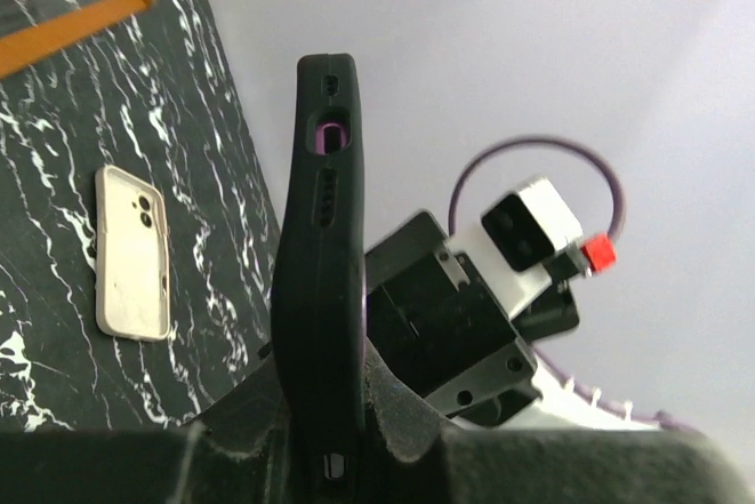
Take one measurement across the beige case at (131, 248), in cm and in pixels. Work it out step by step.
True size ≈ 15.4 cm
Edge pixels: (130, 173), (133, 338)
Size in pixels = sqrt((133 - 130)^2 + (338 - 173)^2) = 165 px
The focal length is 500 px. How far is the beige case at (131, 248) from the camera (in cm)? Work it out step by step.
Distance from the camera = focal length * true size / size in pixels = 500 * 15.4 / 165 = 46.7 cm
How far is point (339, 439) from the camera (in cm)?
7.9
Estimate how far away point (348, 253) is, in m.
0.07
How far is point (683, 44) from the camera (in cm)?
61.8
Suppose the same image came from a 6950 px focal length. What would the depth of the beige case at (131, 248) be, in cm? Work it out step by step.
Distance from the camera = focal length * true size / size in pixels = 6950 * 15.4 / 165 = 648.7 cm
